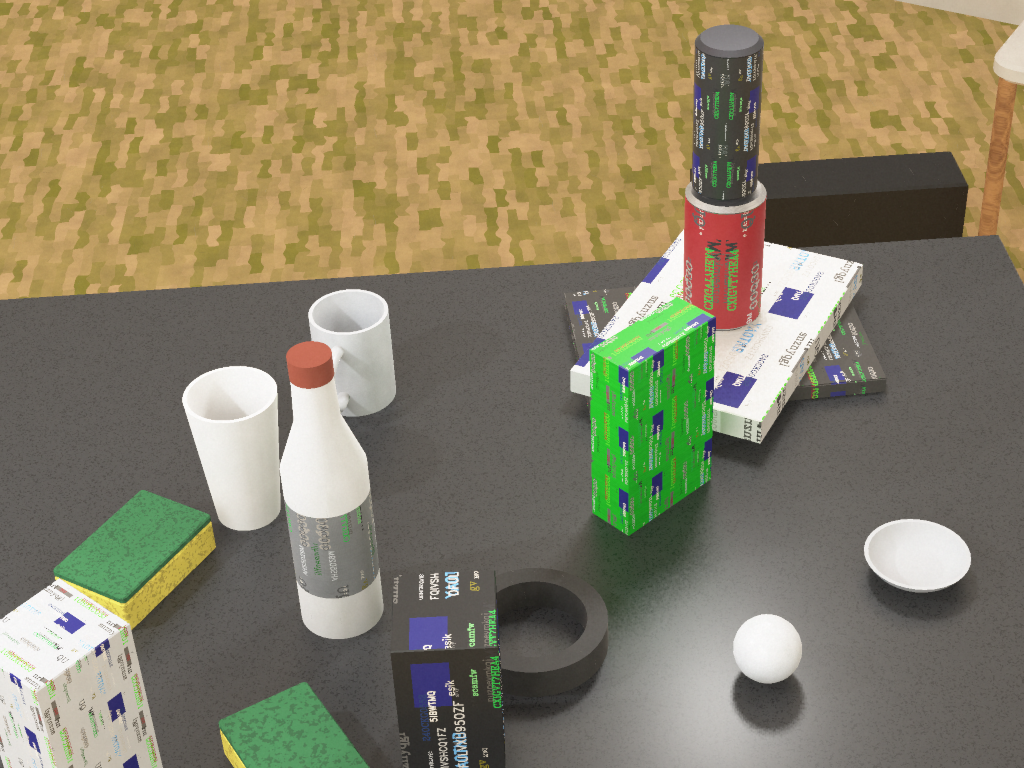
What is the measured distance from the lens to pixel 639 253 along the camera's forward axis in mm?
3176

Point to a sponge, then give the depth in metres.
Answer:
(139, 555), 1.337 metres

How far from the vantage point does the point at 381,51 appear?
151.41 inches

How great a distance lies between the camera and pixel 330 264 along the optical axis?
10.458 ft

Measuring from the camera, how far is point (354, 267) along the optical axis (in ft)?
10.423

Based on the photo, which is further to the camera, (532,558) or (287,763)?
(532,558)

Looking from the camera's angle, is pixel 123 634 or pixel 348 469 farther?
pixel 348 469

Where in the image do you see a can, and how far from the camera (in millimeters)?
[726, 112], 1410 millimeters

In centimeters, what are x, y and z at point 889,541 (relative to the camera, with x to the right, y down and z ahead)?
(28.1, 11.7, 135.4)

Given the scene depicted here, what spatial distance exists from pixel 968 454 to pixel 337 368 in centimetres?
51.2

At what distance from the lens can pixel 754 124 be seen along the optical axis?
142.6 cm

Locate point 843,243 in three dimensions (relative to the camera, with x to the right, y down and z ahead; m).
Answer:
(0.542, -0.230, 2.973)

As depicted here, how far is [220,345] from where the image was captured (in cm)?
160.6

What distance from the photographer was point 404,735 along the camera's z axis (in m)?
1.162

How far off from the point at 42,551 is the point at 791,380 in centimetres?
60.9

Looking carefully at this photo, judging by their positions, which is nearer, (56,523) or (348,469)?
(348,469)

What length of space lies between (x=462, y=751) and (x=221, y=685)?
20.1 centimetres

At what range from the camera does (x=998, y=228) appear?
125.79 inches

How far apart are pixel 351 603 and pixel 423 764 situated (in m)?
0.154
